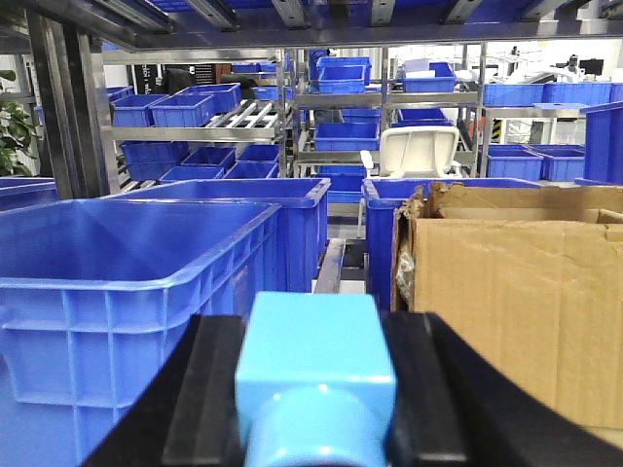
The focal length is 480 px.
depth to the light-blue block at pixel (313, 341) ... 9.9 cm.
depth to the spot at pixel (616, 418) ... 37.1 cm.
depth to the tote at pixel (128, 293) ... 29.0 cm.
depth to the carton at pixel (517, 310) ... 37.4 cm.
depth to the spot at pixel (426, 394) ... 8.9 cm.
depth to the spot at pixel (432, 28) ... 97.7 cm.
